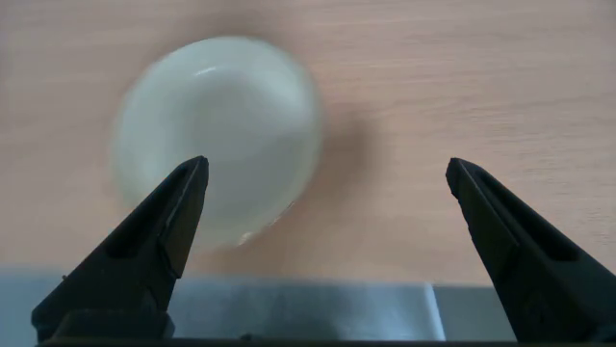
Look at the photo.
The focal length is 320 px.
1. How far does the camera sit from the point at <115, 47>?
Around 27.1 centimetres.
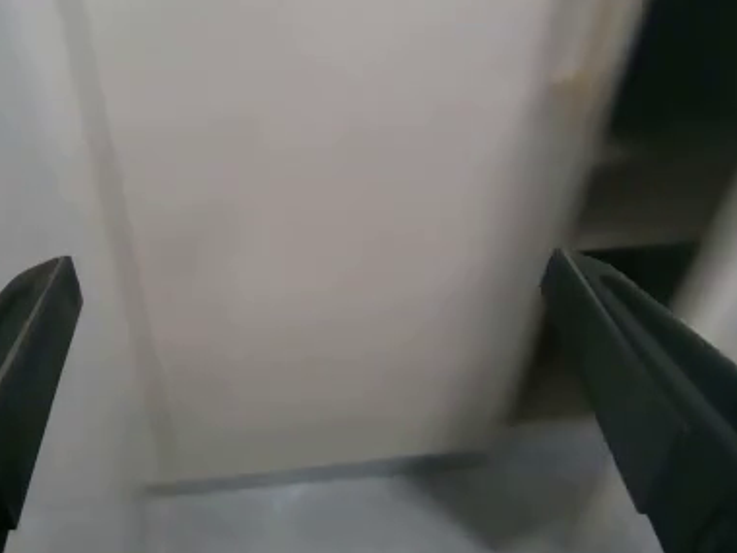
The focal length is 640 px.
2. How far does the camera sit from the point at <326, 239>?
Around 66.7 centimetres.
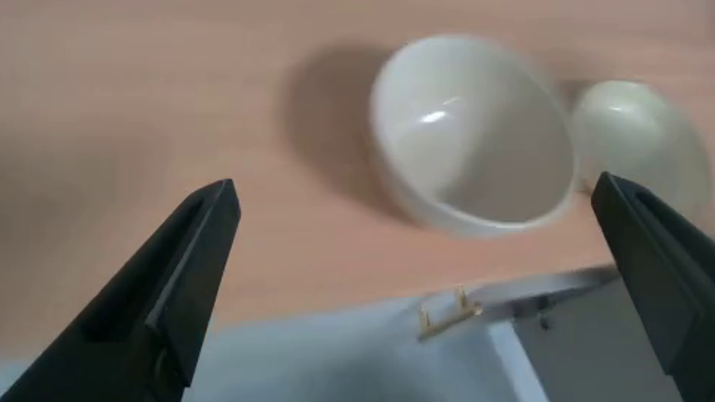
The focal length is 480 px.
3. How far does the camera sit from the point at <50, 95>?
Around 30.7 centimetres.
